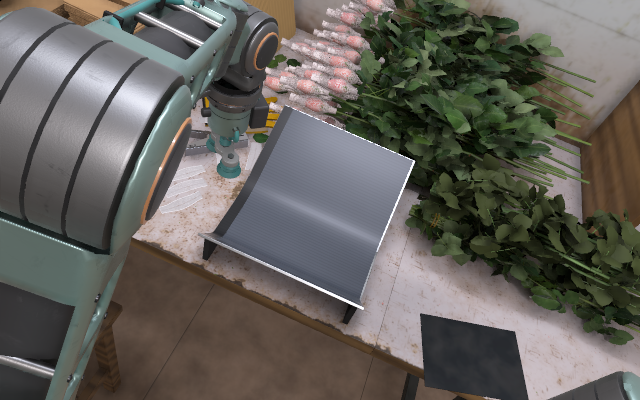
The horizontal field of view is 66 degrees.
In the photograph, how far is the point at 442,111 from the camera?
991 mm

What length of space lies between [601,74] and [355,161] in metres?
0.714

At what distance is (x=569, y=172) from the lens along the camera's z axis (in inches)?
51.32

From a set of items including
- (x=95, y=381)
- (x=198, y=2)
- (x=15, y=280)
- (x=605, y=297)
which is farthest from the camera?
(x=95, y=381)

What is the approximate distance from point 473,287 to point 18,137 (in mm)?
911

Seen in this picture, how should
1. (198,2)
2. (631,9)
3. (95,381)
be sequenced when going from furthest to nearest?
(95,381) > (631,9) > (198,2)

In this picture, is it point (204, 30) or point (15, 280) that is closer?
point (15, 280)

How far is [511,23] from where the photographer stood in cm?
118.7

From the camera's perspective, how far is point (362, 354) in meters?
1.683

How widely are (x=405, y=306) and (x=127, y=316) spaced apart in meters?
1.029

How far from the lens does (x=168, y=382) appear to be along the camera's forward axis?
147.6 cm

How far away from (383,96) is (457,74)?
188 millimetres

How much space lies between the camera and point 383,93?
1.081m

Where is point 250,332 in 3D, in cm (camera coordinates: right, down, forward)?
(-23.0, 43.9, 163.7)

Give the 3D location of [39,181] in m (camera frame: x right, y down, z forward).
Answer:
(-0.117, -0.008, 0.206)

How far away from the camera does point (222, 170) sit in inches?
25.99

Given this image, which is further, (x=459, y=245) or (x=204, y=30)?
(x=459, y=245)

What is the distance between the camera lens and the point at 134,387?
4.738 ft

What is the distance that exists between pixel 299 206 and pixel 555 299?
51.1 centimetres

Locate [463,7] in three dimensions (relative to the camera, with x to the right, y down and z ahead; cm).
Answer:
(35.0, -47.0, 120.8)

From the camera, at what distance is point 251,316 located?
5.494 feet

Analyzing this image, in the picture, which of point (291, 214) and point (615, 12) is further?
point (615, 12)

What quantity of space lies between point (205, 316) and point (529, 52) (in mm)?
1230
